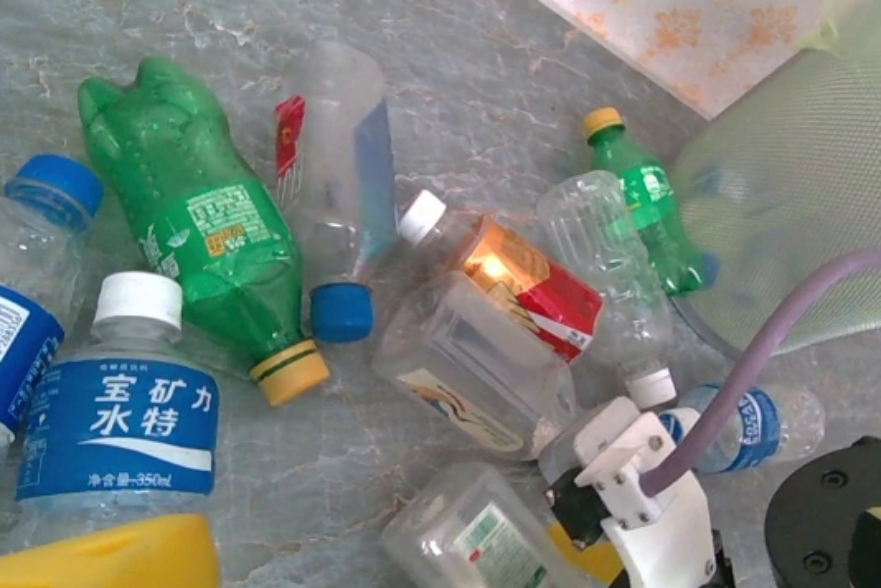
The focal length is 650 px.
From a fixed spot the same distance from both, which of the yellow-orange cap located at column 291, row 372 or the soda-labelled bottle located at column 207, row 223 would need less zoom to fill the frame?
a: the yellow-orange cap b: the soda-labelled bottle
b

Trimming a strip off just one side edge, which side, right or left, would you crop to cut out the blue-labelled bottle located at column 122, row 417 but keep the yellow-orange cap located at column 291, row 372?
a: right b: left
b

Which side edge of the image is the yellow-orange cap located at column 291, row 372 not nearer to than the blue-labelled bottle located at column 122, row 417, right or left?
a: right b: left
b

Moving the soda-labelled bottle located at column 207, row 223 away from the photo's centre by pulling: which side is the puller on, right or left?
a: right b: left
b

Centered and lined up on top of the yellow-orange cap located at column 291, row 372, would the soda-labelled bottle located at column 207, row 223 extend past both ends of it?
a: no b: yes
b

